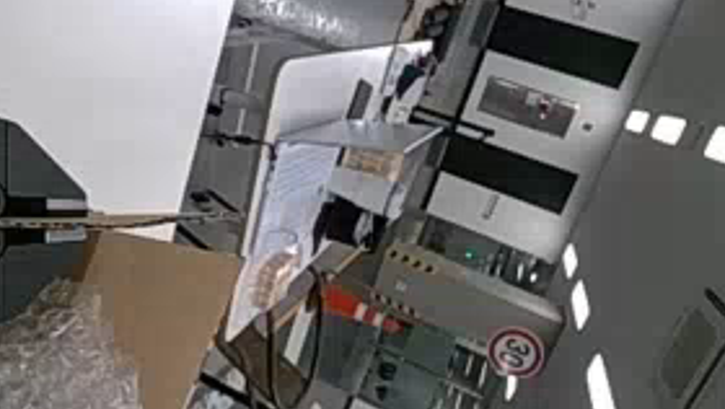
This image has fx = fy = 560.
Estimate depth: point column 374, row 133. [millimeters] About 1157 millimeters from the camera.
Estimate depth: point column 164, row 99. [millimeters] About 457 millimeters from the camera.
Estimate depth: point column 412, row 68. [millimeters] About 1705 millimeters from the camera.
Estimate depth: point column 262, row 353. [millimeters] About 1996 millimeters from the camera.
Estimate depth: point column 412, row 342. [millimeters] About 10993 millimeters from the camera.
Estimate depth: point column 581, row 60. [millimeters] About 9734 millimeters from the camera.
